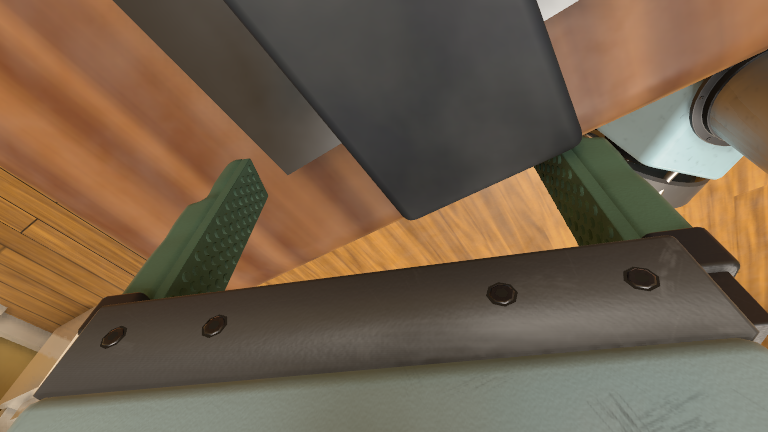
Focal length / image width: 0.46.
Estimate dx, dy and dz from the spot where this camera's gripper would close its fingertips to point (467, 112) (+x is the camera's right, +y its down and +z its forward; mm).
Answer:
(21, -3, -53)

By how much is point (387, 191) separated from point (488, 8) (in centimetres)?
5.6

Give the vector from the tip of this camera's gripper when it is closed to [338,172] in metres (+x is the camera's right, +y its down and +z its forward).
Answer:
(-0.030, -0.003, 0.080)

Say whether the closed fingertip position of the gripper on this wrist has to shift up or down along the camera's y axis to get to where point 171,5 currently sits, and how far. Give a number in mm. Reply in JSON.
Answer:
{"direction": "up", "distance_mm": 60}

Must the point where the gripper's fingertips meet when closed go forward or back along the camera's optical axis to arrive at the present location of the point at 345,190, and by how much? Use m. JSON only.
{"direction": "forward", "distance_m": 0.089}

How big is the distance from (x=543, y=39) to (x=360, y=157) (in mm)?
55

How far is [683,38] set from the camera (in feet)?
0.570

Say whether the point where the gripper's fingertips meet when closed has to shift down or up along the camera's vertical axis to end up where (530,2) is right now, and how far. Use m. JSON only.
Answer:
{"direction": "up", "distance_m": 0.022}

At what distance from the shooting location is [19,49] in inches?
7.35

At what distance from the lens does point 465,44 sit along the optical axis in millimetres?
87

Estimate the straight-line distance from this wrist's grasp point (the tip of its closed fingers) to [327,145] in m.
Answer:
0.050

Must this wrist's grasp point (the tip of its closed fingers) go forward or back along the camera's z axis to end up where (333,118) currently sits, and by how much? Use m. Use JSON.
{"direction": "back", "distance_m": 0.050}

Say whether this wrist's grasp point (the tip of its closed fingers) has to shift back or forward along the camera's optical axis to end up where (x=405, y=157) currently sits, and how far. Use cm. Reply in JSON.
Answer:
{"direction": "back", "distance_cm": 4.3}

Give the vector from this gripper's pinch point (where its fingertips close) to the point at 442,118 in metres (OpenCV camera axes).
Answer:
(0.015, -0.002, -0.051)

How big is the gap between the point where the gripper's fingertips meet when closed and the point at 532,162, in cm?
6.1

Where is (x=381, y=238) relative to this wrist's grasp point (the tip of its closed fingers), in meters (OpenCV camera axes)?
(-0.010, 0.109, 1.221)

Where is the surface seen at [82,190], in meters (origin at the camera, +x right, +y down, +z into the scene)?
(-0.202, -0.017, 0.247)

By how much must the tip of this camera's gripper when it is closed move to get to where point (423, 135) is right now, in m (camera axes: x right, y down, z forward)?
(0.010, 0.002, -0.048)

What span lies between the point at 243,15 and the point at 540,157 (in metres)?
0.086

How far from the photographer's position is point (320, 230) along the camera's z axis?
26.5cm
